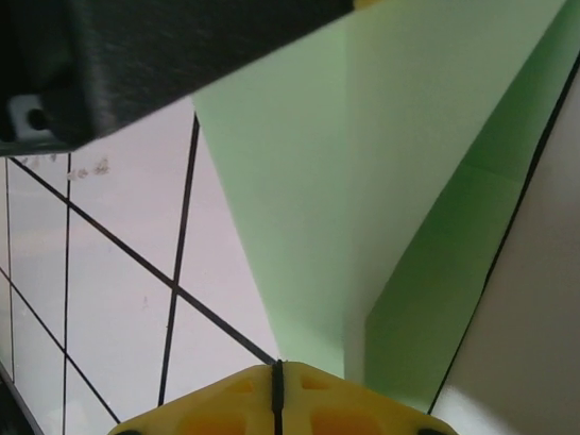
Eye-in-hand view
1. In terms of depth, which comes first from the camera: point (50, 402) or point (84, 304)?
Point (84, 304)
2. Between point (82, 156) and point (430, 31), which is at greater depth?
Point (82, 156)
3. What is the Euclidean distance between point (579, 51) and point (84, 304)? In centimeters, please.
23.2 cm
